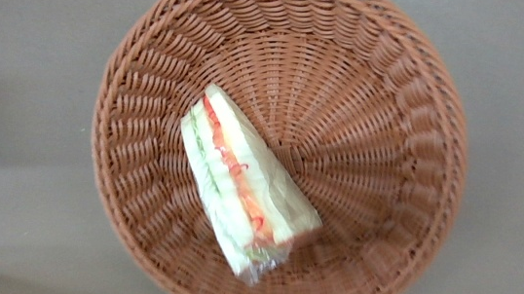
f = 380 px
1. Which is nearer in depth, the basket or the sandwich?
The sandwich is closer.
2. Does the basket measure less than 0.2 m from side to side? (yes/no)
no
